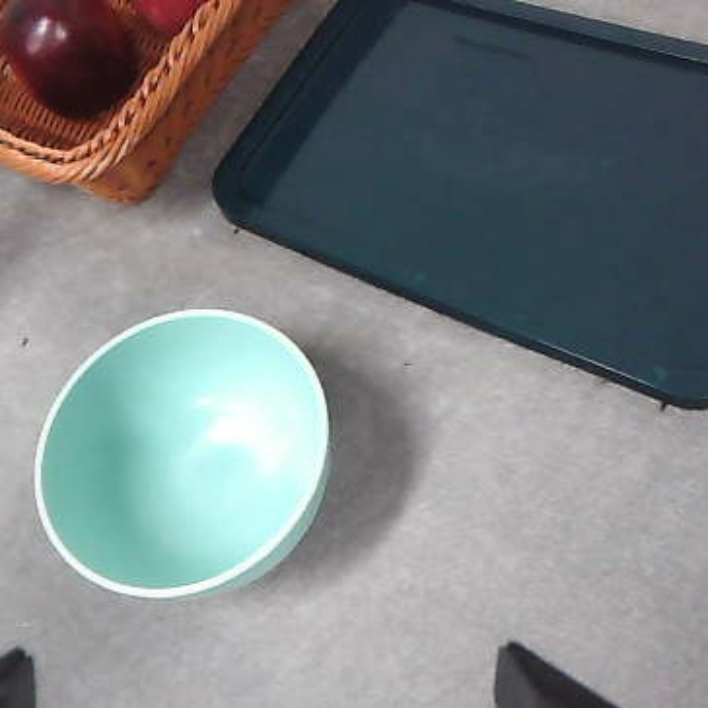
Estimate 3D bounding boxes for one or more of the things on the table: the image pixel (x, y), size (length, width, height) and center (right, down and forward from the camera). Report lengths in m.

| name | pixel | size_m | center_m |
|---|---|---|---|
| mint green bowl | [185, 456] | [0.116, 0.114, 0.057] | [-0.063, 0.046, 0.353] |

